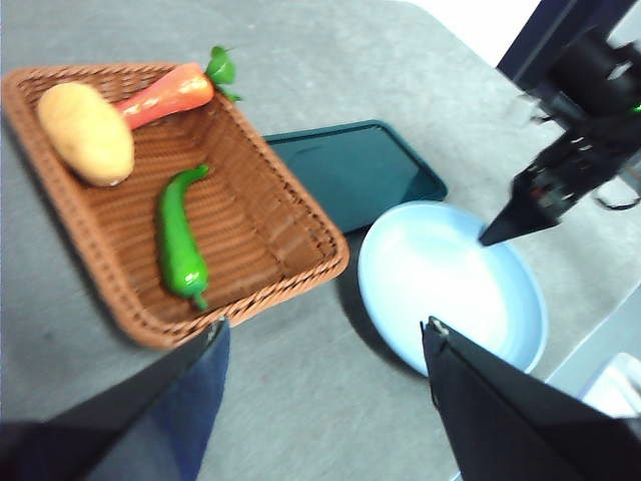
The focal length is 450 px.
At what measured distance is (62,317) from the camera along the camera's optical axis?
334mm

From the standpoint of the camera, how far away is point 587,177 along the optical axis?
394 millimetres

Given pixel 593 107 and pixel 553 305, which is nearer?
pixel 593 107

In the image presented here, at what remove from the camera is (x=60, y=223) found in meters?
0.380

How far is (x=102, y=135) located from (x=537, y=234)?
0.568m

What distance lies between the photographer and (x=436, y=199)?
0.606 m

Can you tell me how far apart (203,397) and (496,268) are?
0.444 m

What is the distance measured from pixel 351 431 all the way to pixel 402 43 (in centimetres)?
78.9

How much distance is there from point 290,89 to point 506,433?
624 mm

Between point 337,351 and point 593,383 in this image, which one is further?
point 593,383

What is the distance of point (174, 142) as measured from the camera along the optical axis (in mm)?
476

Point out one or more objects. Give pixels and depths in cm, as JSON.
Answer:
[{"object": "dark teal tray", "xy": [351, 170], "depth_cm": 57.6}, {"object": "green pepper", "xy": [178, 242], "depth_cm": 36.3}, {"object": "wicker basket", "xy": [292, 193], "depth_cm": 42.5}, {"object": "red vegetable", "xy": [165, 95], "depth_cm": 43.8}, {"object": "plate", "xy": [451, 286], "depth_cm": 49.0}, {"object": "potato", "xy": [85, 131], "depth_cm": 36.1}]

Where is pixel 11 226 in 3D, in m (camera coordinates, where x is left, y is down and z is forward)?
(0.251, -0.011, 0.362)

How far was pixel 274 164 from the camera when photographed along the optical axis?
17.16 inches

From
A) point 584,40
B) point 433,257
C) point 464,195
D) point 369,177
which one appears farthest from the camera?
point 464,195

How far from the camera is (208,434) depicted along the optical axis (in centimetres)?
11.3

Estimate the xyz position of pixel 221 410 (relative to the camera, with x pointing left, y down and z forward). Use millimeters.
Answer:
(78, 124, 335)

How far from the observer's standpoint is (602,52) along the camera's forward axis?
0.361 m
